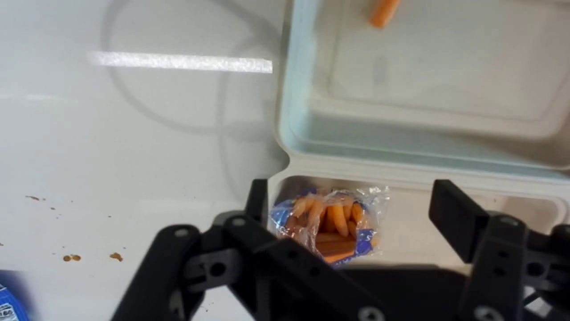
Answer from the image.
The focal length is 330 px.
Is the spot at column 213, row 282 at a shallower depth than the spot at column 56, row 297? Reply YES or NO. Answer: YES.
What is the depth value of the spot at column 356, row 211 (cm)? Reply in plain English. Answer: Somewhere near 28.1 cm.
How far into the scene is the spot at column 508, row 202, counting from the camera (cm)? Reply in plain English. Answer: 28.8 cm or so.
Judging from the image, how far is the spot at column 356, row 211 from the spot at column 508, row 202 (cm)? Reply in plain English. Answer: Around 13.6 cm, point to point.
